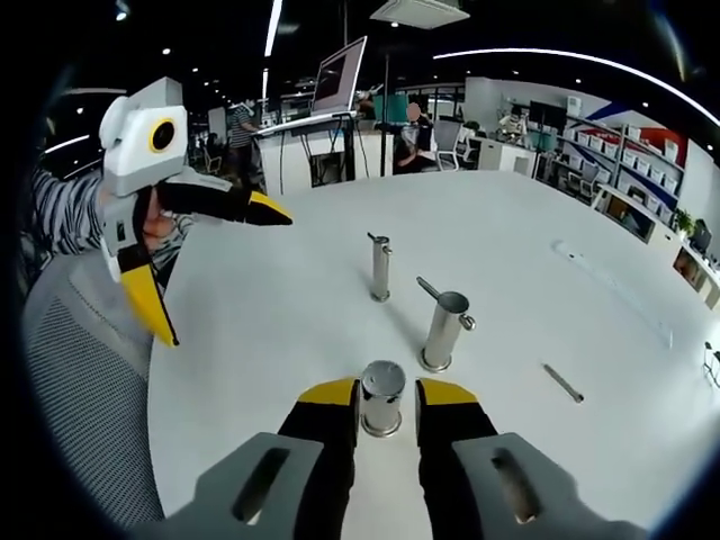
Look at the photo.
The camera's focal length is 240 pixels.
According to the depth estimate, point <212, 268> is 27.2 centimeters from the camera.
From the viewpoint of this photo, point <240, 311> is 21.3 centimeters away.
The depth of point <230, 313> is 20.9 centimeters.
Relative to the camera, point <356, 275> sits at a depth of 26.0 centimeters.
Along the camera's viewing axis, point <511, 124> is 322.2 centimeters out.
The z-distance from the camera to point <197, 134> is 311.8 centimeters.
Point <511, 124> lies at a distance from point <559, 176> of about 140.5 centimeters.
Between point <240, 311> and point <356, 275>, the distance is 13.1 centimeters.
